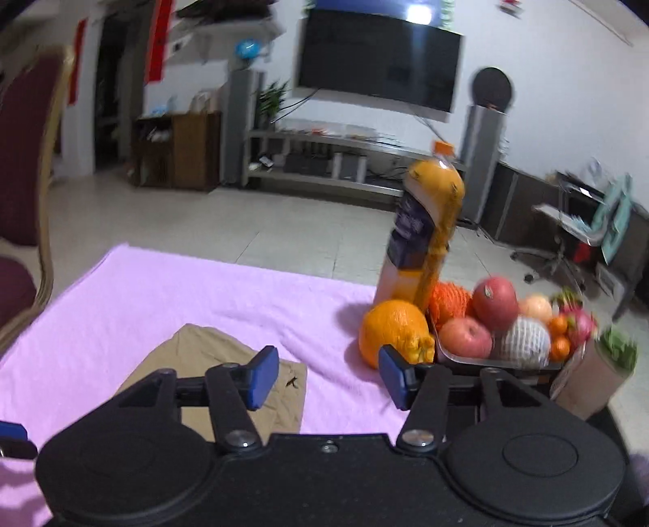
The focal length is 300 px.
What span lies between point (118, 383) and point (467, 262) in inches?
68.88

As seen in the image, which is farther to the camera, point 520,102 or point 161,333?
point 520,102

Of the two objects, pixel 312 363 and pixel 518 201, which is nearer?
pixel 312 363

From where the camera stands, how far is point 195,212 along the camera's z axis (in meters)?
1.780

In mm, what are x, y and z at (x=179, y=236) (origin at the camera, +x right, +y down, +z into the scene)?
(-825, -240, 1480)

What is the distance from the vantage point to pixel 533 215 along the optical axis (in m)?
1.817

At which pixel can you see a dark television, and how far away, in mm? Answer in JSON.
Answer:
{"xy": [377, 65], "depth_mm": 1776}

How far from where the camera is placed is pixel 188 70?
6.146 feet

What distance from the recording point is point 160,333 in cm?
38.0

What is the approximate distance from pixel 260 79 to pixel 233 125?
0.424 metres

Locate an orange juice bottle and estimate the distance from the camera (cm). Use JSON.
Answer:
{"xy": [422, 239], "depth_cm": 37.4}

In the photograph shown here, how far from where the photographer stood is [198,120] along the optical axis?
5.906ft

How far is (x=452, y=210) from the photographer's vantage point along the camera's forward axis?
350 millimetres

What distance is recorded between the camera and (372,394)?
0.348m

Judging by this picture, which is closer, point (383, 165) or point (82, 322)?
point (82, 322)

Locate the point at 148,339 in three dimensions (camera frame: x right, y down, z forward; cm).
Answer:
(-25.9, 8.4, 36.6)

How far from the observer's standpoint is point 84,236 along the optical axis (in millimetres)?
1348

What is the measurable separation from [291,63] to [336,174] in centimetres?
99.6

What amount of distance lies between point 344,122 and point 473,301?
2.069m
